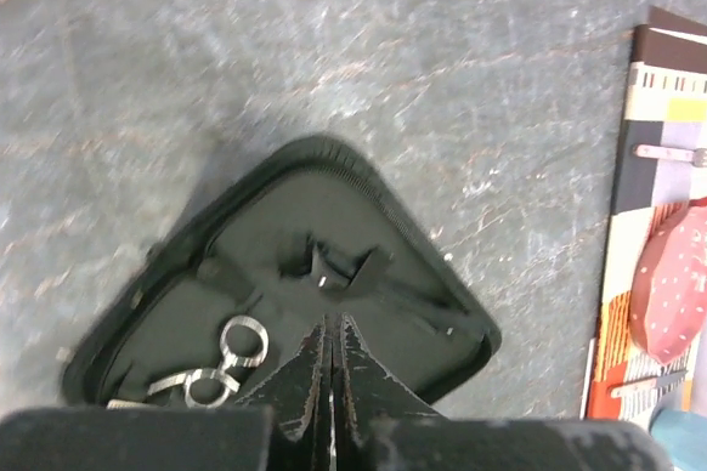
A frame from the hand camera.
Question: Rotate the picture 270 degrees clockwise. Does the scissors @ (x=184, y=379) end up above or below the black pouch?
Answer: below

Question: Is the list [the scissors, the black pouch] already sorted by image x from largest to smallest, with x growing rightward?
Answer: no

